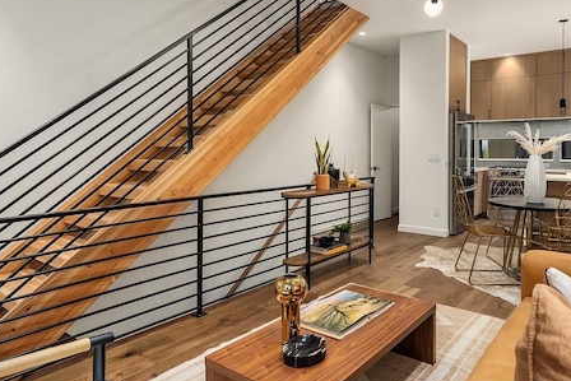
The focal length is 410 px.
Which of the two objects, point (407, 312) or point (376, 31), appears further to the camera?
point (376, 31)

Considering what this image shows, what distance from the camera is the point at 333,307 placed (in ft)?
7.19

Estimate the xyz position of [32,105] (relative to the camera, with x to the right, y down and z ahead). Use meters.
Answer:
(-1.86, -0.64, 3.26)

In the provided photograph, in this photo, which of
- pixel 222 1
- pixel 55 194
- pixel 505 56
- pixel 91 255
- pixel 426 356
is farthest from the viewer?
pixel 505 56

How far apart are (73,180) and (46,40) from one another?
1.09m

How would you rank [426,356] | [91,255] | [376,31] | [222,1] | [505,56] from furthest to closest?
[505,56]
[376,31]
[222,1]
[91,255]
[426,356]

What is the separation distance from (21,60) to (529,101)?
6.94m

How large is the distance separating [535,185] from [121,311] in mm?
3924

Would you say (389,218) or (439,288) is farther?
(389,218)

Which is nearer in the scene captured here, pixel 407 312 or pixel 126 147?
pixel 407 312

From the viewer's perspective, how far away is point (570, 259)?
202cm

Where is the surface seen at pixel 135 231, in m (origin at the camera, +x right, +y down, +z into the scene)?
(-1.03, 0.28, 3.03)

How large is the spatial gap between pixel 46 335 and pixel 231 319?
1150mm

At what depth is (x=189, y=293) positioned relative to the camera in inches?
172

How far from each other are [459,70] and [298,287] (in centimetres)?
534

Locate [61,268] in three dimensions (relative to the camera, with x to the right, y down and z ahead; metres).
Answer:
(-1.31, 0.45, 2.62)

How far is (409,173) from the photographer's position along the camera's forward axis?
19.4 feet

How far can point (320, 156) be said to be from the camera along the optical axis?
13.0 ft

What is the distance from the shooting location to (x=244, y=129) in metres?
3.44

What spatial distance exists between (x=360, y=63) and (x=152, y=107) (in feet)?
12.5

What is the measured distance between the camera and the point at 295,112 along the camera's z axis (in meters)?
5.35

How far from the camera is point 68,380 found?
2433mm

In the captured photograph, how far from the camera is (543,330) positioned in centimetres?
80
